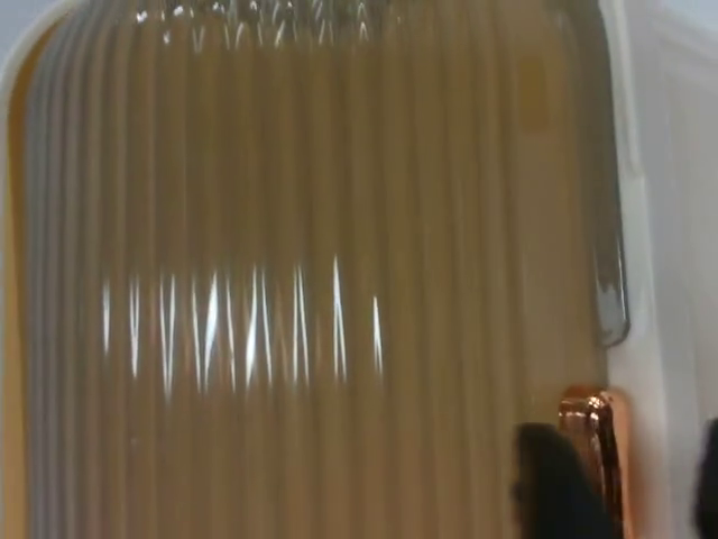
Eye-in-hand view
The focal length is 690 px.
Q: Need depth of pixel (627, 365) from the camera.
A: ~17.6 centimetres.
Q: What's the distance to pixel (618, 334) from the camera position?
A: ~17.9 centimetres.
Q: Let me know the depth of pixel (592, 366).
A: ~17.5 centimetres.
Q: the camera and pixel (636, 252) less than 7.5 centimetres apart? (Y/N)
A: N.
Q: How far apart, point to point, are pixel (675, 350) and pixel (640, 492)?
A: ~3.8 centimetres.
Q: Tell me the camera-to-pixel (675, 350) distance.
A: ~18.1 centimetres.
